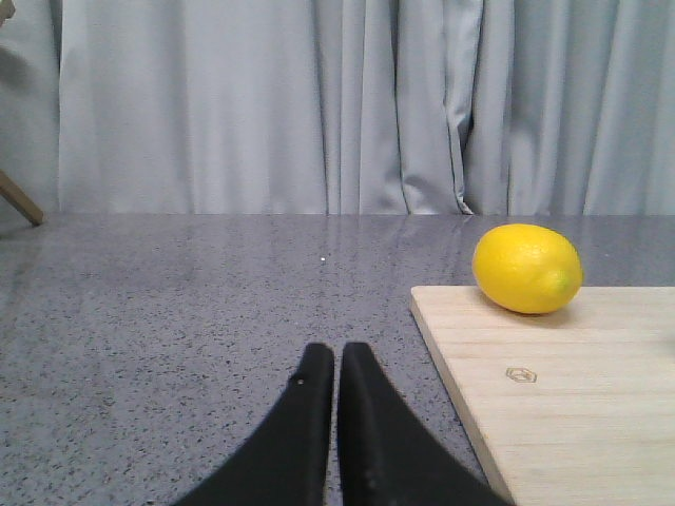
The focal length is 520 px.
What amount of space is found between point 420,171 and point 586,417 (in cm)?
50.3

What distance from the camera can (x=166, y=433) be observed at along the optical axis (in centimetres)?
27.7

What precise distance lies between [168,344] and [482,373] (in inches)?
8.47

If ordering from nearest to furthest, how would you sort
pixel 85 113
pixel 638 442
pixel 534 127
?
pixel 638 442 < pixel 85 113 < pixel 534 127

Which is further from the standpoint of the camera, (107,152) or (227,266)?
(107,152)

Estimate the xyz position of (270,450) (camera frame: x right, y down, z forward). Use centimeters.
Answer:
(-0.9, 2.9, 7.0)

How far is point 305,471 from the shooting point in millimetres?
65

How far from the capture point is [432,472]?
0.065 metres

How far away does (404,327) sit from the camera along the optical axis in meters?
0.403

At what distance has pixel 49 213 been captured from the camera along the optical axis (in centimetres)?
71.6

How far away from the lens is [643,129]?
2.459 feet

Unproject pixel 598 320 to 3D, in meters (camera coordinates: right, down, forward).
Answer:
(0.188, 0.064, 0.380)

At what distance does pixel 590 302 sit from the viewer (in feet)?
1.351

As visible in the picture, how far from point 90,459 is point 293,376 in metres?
0.216

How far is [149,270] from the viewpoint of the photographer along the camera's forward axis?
1.681ft

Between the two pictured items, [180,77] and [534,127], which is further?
[534,127]

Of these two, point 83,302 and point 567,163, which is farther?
point 567,163

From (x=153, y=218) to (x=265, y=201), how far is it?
0.499 ft

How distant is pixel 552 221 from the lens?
72.9 centimetres

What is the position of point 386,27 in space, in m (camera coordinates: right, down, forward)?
(0.063, -0.266, 0.683)

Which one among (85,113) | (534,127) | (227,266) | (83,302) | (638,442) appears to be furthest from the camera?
(534,127)

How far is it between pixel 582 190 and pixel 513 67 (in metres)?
0.210

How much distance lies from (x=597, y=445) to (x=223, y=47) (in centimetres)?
61.6
